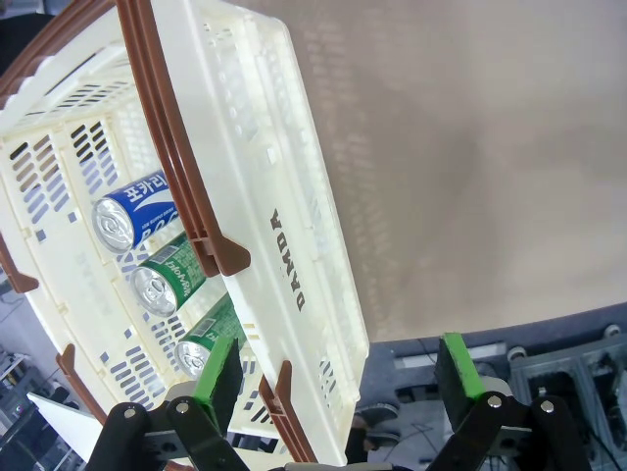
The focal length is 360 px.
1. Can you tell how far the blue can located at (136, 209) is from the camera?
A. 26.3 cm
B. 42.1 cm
A
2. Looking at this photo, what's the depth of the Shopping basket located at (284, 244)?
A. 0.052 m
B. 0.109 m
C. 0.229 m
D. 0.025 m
C
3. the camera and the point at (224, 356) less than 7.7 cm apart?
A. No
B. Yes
A
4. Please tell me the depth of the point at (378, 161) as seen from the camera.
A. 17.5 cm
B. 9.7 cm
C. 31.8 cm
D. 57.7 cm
C
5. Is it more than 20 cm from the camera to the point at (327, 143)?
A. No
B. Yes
B
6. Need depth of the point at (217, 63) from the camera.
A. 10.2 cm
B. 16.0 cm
B
